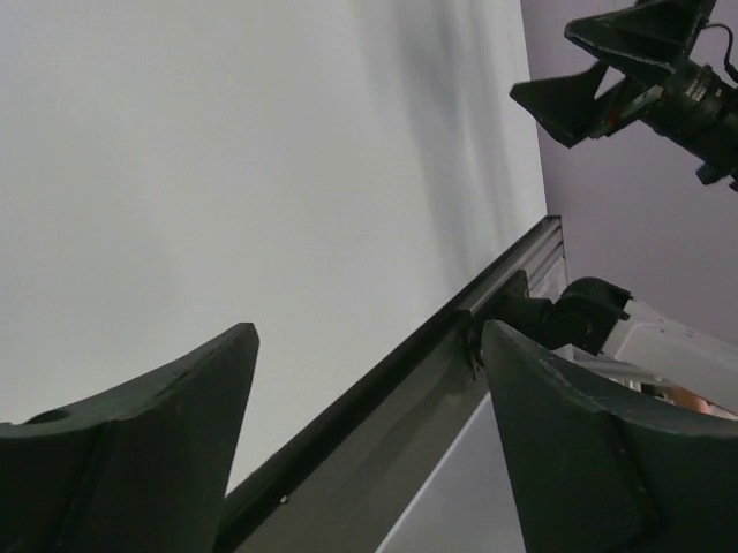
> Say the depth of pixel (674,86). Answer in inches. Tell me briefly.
The z-distance from the camera to pixel (674,86) is 14.2 in.
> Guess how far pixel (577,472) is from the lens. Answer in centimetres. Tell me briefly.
The distance from the camera to pixel (577,472) is 8.3 cm.
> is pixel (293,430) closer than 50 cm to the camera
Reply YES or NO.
YES
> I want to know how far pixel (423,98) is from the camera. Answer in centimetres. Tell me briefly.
The distance between the lens and pixel (423,98) is 47.0 cm.
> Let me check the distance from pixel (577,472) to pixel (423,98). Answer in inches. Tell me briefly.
The estimated distance from pixel (423,98) to pixel (577,472) is 17.5 in.
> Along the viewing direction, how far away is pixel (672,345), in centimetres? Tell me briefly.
Along the camera's viewing axis, pixel (672,345) is 48.2 cm out.
